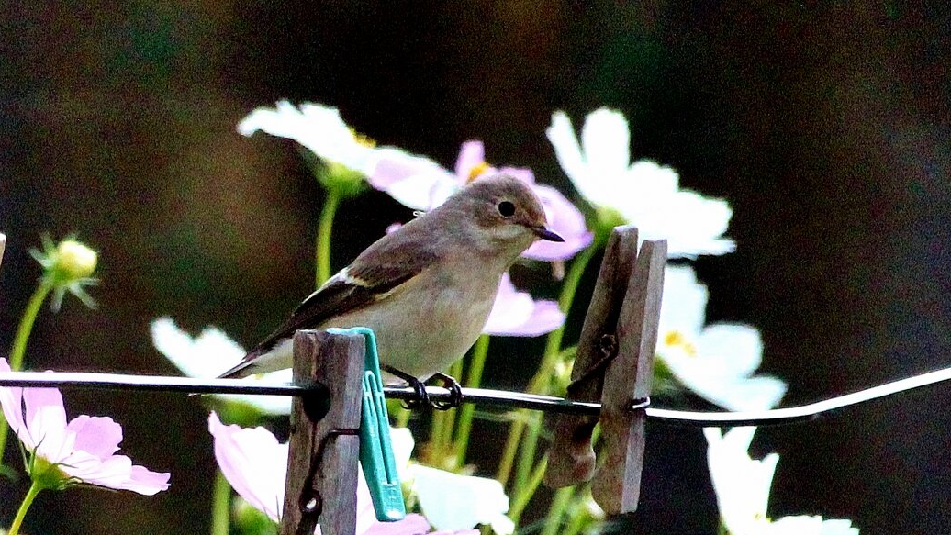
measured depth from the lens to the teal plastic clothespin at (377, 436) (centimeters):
43.1
